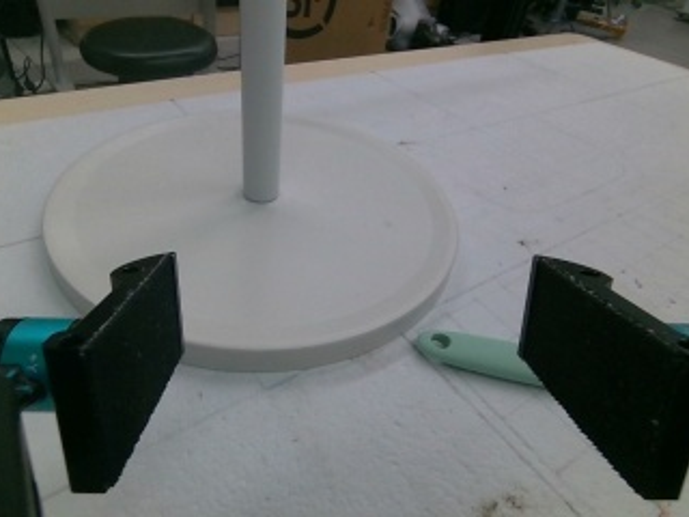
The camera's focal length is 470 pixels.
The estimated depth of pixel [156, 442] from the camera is 146 mm.
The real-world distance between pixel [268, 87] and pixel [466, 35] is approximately 1950 mm.
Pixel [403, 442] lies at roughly 162 mm from the camera.
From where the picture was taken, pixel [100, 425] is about 65 mm away.
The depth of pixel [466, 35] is 1901 mm.
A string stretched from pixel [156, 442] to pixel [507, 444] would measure 120 mm.
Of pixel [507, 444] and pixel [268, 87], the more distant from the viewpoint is pixel [268, 87].
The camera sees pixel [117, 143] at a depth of 269 mm.
